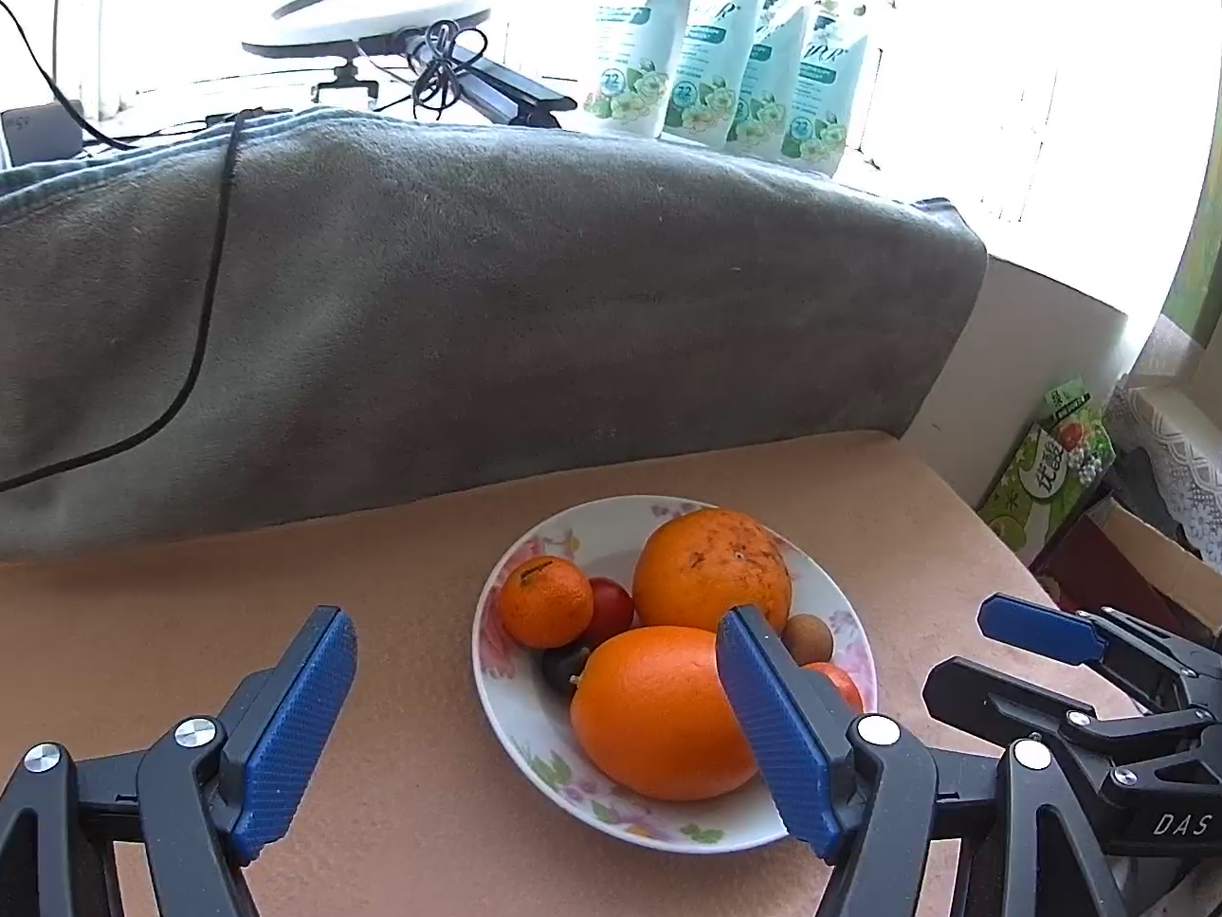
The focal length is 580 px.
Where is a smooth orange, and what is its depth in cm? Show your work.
Location: (545, 600)
Endpoints: (500, 615), (592, 588)
Span in pixels = √((592 - 500)² + (615 - 588)²) = 96 px
Physical span ≈ 3.7 cm
Distance from the camera = focal length × physical span / span in pixels = 580 × 3.7 / 96 = 22.4 cm
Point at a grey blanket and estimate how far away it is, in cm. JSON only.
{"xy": [440, 309], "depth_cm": 22.0}
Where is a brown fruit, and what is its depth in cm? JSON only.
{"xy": [809, 639], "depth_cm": 22.4}
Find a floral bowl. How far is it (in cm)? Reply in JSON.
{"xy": [603, 537], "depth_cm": 28.1}
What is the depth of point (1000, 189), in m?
1.271
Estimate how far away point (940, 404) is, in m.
0.455
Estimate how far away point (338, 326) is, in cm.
20.8
